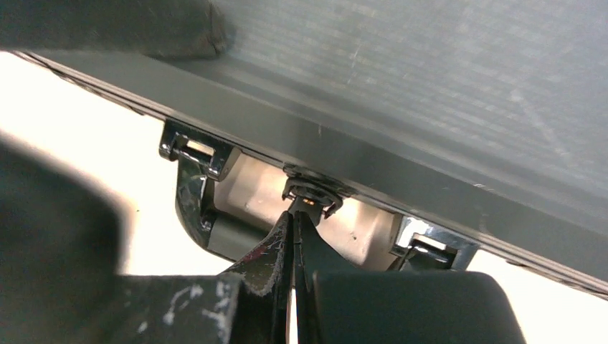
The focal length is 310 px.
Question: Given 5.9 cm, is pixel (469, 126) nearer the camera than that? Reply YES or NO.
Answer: NO.

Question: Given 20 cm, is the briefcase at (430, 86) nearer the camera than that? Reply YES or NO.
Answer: YES.

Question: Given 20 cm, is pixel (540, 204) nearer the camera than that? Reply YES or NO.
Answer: YES.

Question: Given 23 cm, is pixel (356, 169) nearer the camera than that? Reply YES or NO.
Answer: YES.

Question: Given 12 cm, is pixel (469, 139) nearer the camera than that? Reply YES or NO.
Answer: YES.

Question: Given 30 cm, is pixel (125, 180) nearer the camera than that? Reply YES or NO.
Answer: YES.

